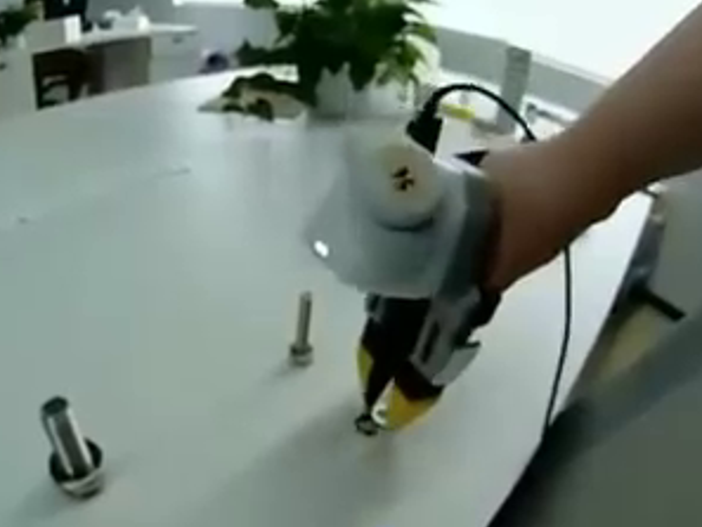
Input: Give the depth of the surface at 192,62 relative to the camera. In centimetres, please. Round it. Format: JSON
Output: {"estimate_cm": 313}
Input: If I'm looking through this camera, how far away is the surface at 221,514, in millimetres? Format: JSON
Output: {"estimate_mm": 254}
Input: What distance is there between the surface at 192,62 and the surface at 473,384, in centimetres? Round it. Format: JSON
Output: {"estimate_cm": 333}
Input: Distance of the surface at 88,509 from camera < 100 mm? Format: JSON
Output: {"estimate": false}
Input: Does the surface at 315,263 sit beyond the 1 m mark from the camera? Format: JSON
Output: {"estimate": false}
